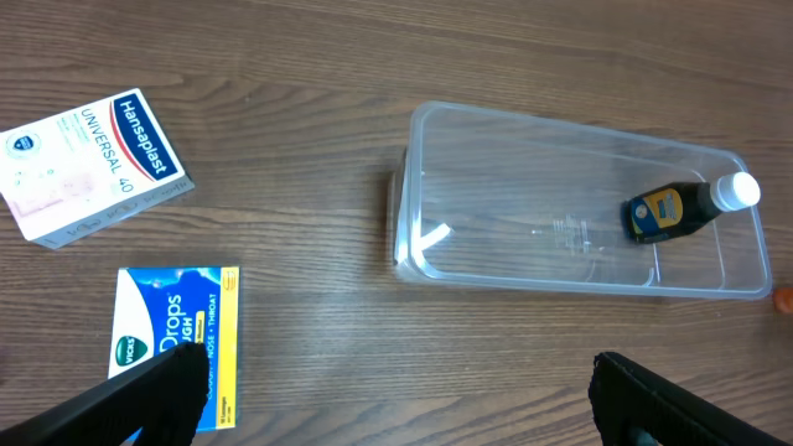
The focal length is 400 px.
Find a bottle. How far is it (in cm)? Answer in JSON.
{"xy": [673, 209], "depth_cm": 37.3}
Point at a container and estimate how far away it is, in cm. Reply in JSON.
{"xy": [513, 183], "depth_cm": 41.2}
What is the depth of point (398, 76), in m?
0.410
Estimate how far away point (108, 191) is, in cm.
28.3
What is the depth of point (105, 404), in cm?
6.4
